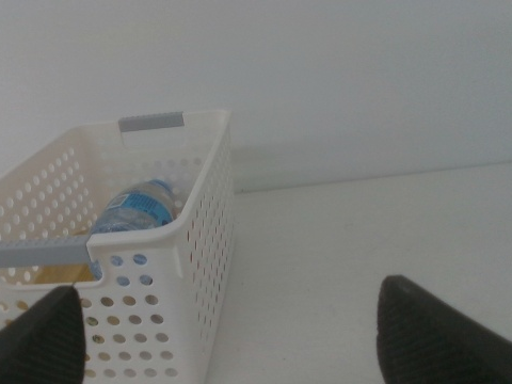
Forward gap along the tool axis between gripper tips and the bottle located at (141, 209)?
Close to 0.270 m.

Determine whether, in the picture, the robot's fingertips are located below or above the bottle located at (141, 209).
The robot's fingertips appear below the bottle located at (141, 209) in the picture.

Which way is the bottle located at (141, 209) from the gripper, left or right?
left

